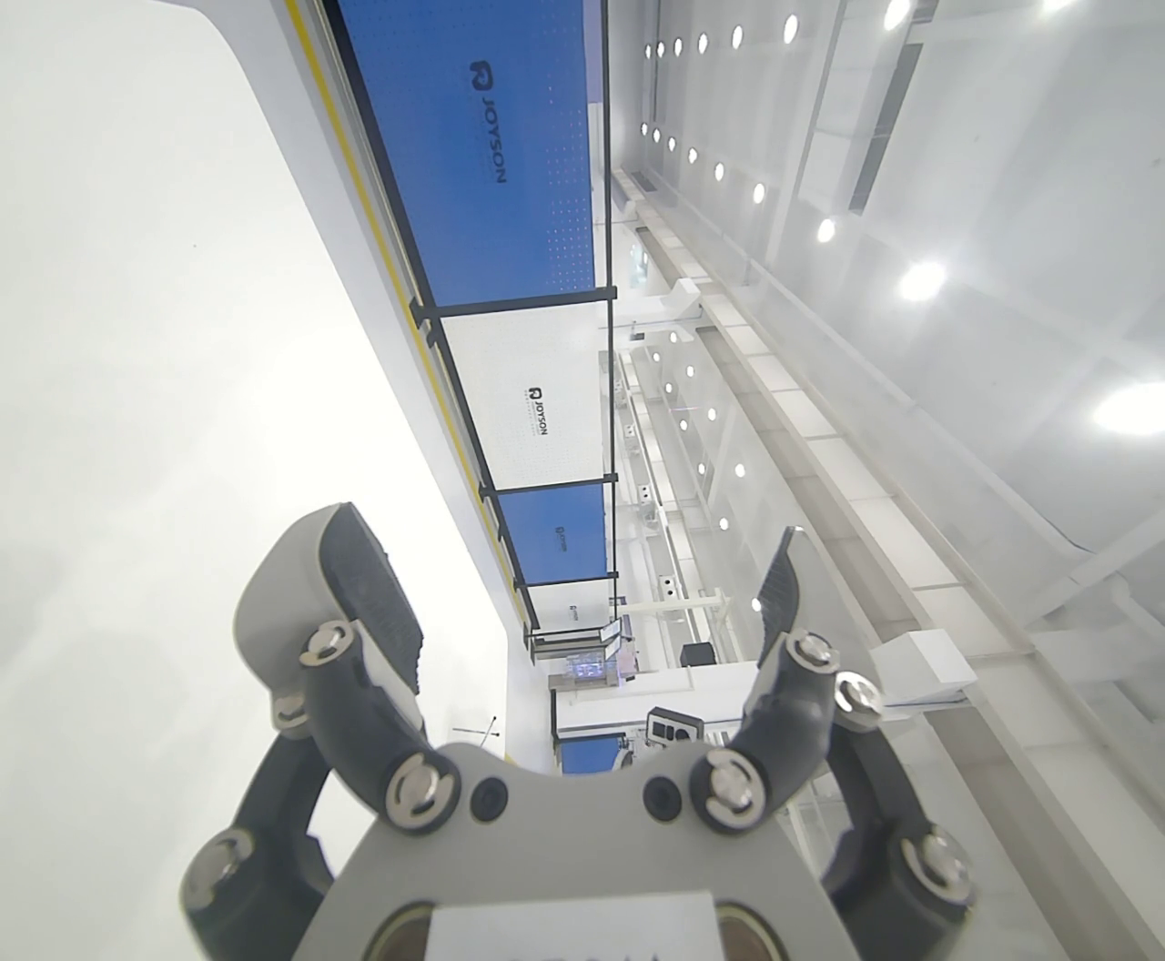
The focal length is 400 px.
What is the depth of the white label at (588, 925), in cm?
4.8
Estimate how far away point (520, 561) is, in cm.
261.1
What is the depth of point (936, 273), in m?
2.631
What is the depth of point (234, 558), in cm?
23.4
